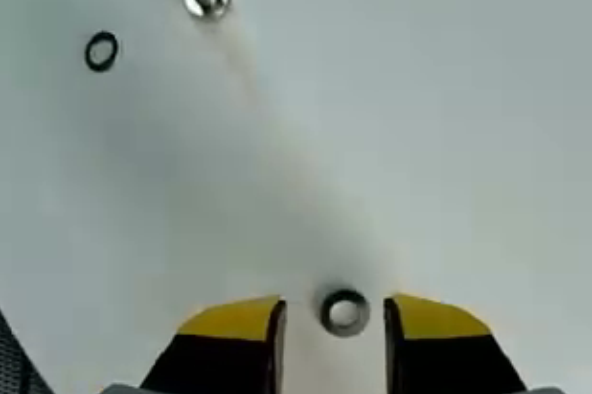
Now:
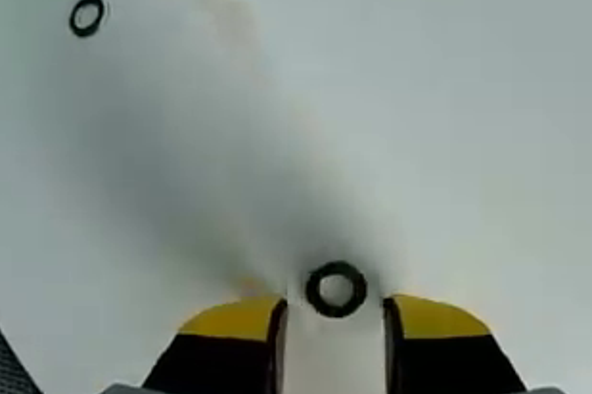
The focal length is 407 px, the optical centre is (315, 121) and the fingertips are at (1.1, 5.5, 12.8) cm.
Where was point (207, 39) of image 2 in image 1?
[216, 80]
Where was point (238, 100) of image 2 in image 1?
[243, 138]
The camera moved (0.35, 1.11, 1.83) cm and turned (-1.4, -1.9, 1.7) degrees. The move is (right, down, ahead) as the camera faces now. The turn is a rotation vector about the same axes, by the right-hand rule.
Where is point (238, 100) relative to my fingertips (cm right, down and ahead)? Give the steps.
Same point in image 1: (243, 138)
Lens distortion: small
With the camera's turn undone = (243, 138) rotated by (1.4, 1.9, -1.7) degrees = (257, 130)
Shift in y = 130 − 100 = 30 px
Pixels from centre = 130 − 121 = 9 px
Depth = (focal length × move down − pixels from centre × move ahead) / shift = (407 × 1.11 − 9 × 1.83) / 30 = (451.77 − 16.47) / 30 = 435.3 / 30 = 14.5 cm
Right of the camera = (x − centre x) × depth / focal length = (238 − 315) × 14.5 / 407 = -2.7 cm
Down from the camera = (y − centre y) × depth / focal length = (100 − 121) × 14.5 / 407 = -0.7 cm
Offset = (right, down, depth) − fingertips = (-2.7, -0.7, 14.5) − (1.1, 5.5, 12.8) = (-3.8, -6.2, 1.7) cm
Between the fingers? no
